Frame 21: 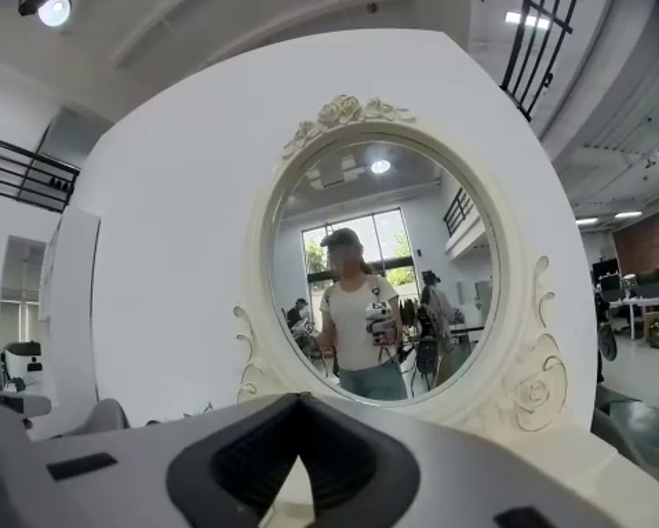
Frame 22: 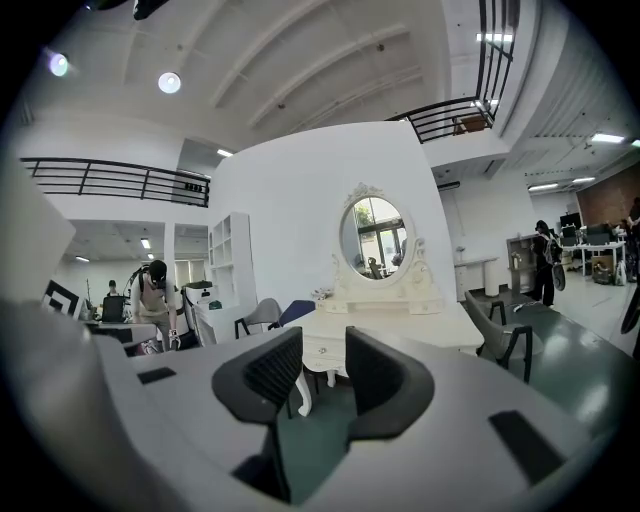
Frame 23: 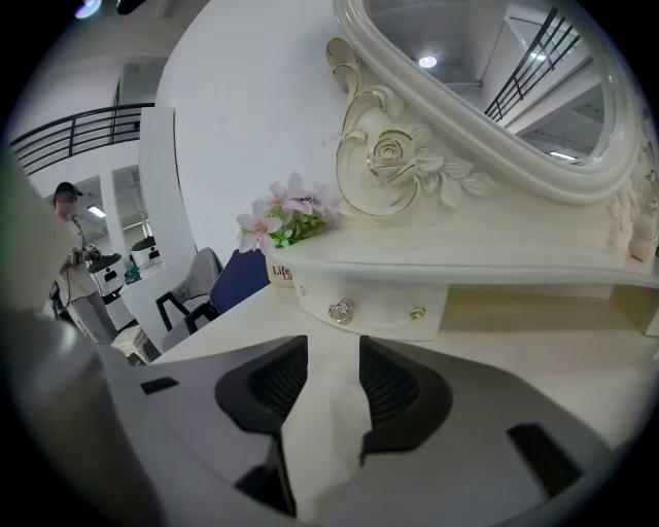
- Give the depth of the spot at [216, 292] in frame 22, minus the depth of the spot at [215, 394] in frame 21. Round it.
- 68 inches
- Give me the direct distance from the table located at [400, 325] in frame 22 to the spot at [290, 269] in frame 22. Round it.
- about 43 inches
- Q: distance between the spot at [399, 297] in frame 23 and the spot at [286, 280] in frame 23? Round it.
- about 8 inches
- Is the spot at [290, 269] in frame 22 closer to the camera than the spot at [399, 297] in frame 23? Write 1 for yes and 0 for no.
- 0
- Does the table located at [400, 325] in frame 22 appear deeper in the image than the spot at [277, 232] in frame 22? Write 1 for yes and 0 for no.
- 0
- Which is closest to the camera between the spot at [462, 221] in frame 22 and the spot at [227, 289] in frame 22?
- the spot at [227, 289] in frame 22
